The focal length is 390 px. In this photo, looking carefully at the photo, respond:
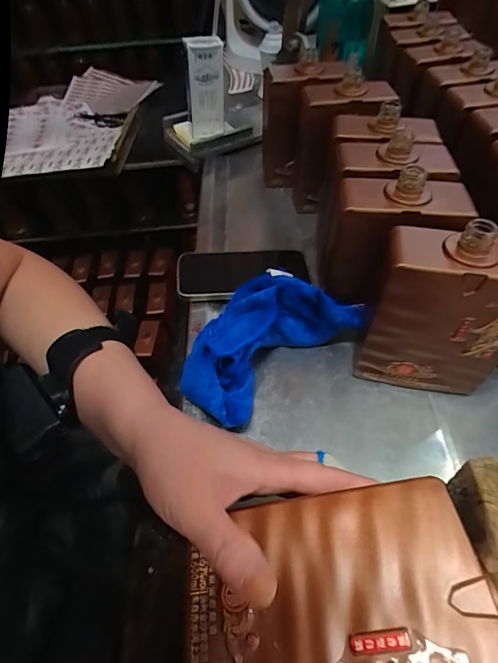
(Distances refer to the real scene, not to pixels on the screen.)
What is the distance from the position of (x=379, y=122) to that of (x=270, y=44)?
0.391 metres

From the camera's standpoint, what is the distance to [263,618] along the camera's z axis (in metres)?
0.192

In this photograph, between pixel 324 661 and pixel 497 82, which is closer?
pixel 324 661

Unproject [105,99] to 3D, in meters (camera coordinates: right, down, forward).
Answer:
(-0.429, -0.694, 1.169)

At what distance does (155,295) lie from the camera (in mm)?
993

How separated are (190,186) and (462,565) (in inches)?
39.07

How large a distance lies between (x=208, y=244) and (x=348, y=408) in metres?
0.291

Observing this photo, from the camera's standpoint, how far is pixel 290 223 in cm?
54.3

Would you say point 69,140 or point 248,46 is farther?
point 69,140

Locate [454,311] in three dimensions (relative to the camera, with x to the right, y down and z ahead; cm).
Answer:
(15.6, -1.5, 29.6)

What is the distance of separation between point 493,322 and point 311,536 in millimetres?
211

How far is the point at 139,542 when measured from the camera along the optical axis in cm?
26.4

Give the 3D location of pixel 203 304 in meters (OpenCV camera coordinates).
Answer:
(-0.053, -0.031, 0.453)

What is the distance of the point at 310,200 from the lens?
54.8 centimetres

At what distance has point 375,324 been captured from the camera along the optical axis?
1.073ft

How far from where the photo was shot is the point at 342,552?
7.88 inches

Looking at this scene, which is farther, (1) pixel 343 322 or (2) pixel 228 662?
(1) pixel 343 322

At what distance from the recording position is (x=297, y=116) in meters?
0.491

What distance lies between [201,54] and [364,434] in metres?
0.537

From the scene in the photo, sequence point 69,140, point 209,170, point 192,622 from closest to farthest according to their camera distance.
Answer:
point 192,622 → point 209,170 → point 69,140

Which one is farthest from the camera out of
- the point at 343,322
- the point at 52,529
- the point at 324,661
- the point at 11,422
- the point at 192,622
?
the point at 343,322

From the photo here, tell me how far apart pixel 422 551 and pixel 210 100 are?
24.19 inches

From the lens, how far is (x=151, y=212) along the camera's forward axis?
107.1 centimetres
